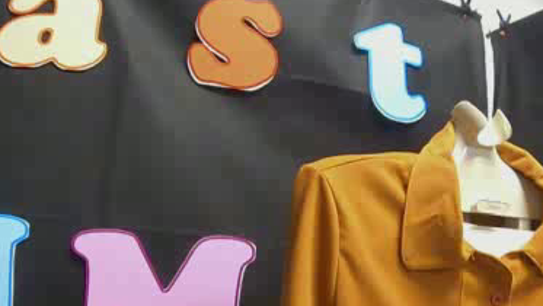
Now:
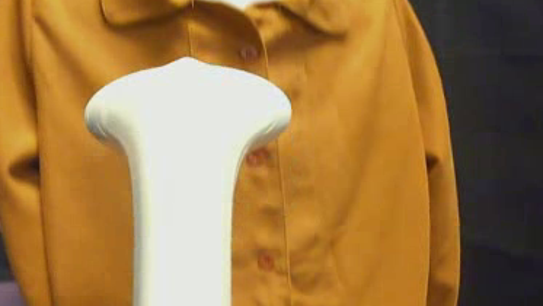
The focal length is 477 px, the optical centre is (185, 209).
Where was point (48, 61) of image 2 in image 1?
[353, 299]
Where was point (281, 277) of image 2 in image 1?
out of view
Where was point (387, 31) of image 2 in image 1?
out of view
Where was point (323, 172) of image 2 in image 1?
out of view
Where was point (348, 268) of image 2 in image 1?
out of view
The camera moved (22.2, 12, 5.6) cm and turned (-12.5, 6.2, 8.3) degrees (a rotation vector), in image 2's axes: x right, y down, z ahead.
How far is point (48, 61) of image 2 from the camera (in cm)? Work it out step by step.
In image 1: (353, 299)
Lens distortion: too large to triangulate
Estimated depth ≈ 36.8 cm
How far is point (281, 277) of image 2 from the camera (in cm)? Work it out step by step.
In image 1: out of view, so can't triangulate
Estimated depth ≈ 41.5 cm
